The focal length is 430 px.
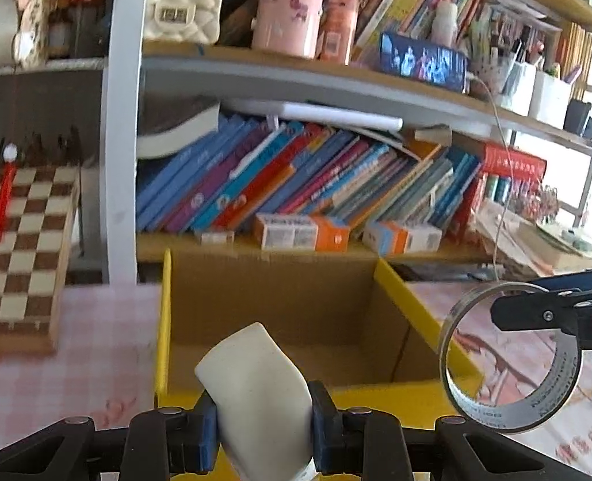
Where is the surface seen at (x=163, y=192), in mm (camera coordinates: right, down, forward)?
(-200, -75, 628)

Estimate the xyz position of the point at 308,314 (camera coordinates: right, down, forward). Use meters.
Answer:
(0.015, 0.083, 0.480)

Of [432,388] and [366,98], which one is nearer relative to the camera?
[432,388]

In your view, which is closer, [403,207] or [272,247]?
[272,247]

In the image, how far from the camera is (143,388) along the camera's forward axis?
38.6cm

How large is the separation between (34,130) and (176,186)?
34.0cm

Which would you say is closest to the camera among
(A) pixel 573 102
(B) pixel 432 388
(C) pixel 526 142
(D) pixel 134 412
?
(B) pixel 432 388

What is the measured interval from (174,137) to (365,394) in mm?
436

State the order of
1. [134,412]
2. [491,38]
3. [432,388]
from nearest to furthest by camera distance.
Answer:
1. [432,388]
2. [134,412]
3. [491,38]

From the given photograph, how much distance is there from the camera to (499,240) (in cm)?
69.9

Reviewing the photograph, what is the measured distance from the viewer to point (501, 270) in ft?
2.603

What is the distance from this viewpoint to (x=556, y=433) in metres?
0.395

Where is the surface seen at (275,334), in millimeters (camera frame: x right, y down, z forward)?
(-23, 107, 483)

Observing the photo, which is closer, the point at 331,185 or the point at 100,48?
the point at 100,48

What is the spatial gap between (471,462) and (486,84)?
2.372 ft

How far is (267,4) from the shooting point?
0.500m

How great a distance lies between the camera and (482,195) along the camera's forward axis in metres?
0.845

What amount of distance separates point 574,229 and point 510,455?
838 millimetres

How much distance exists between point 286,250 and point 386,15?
421 mm

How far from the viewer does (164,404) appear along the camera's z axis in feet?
0.752

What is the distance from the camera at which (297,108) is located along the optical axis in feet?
1.702

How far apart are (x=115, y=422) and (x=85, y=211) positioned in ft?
1.184

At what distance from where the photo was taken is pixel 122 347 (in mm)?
439
